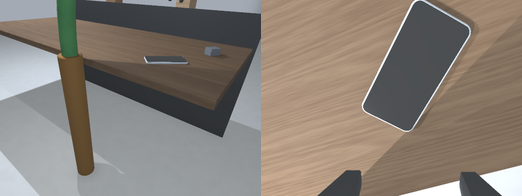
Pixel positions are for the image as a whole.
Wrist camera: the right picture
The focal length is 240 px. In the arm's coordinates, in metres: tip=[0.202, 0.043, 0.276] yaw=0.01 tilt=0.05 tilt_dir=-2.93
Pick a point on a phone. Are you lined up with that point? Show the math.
Phone: pixel (415, 64)
Going straight down, the gripper lands at: (417, 69)
Gap right in the image ≈ -0.002 m
Gap up in the image ≈ 0.006 m
Image right, in the arm's axes = (cos(yaw), sin(yaw)) = (cos(0.01), sin(0.01)) = (1.000, 0.010)
Image up, in the arm's axes = (-sin(yaw), cos(yaw)) = (-0.010, 1.000)
Move = gap right × image right + gap up × image up = -0.002 × (1.000, 0.010) + 0.006 × (-0.010, 1.000) = (-0.002, 0.006) m
Goal = tip + move = (0.202, 0.043) + (-0.002, 0.006) = (0.200, 0.049) m
Distance to move = √((-0.002)² + 0.006²) = 0.006 m
Lined up (within 0.02 m)? 0.006 < 0.02, so yes
